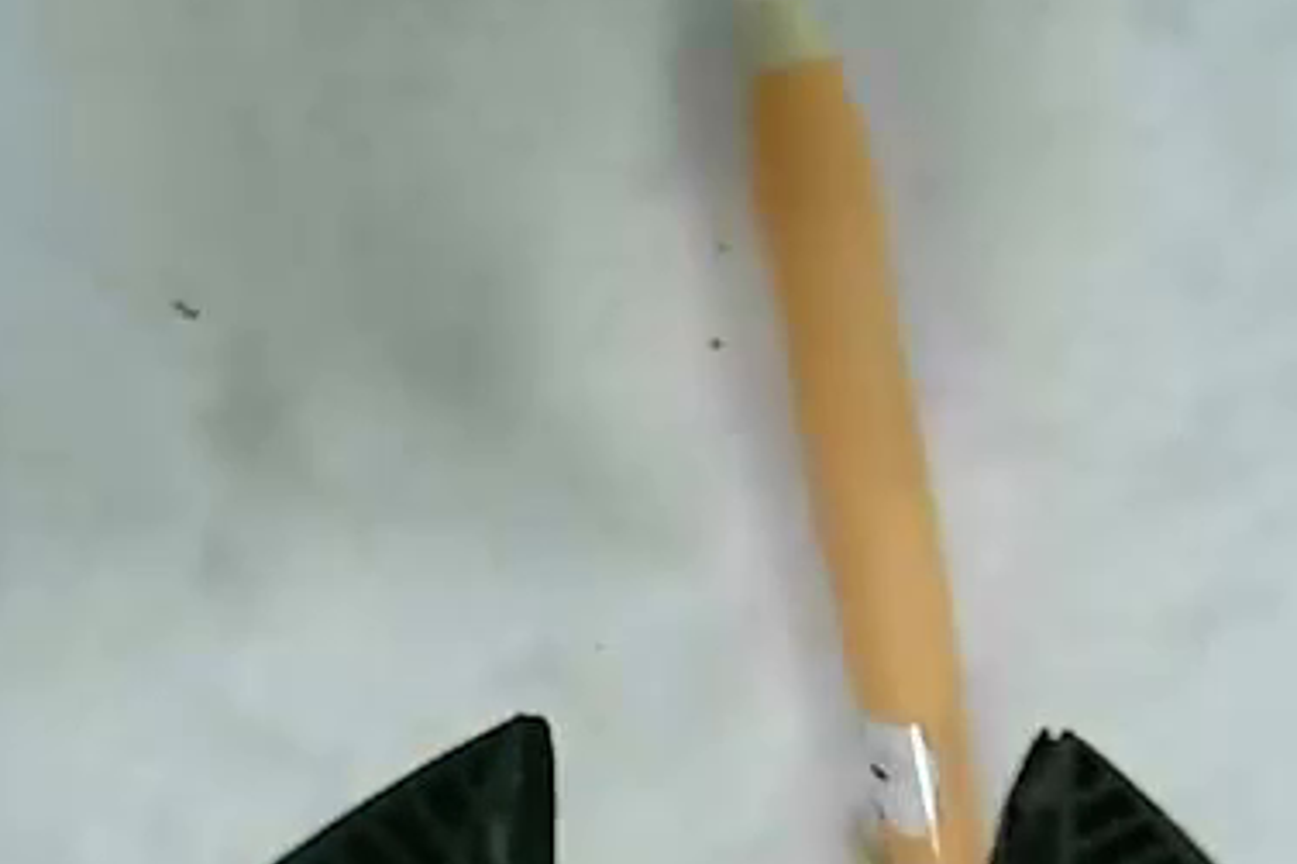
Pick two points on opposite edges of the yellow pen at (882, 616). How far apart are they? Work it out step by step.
Real size ≈ 1.2 cm
Opposite edges: (841, 624), (949, 605)
Apparent size = √((949 − 841)² + (624 − 605)²) = 110 px
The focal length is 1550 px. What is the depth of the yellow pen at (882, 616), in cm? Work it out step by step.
Depth = focal length × real size ÷ apparent size = 1550 × 1.2 ÷ 110 = 16.9 cm
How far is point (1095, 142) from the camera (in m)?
0.16
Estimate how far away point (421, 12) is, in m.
0.15
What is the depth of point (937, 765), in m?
0.17
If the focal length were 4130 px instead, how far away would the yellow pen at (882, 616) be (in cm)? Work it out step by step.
Depth = focal length × real size ÷ apparent size = 4130 × 1.2 ÷ 110 = 45.1 cm
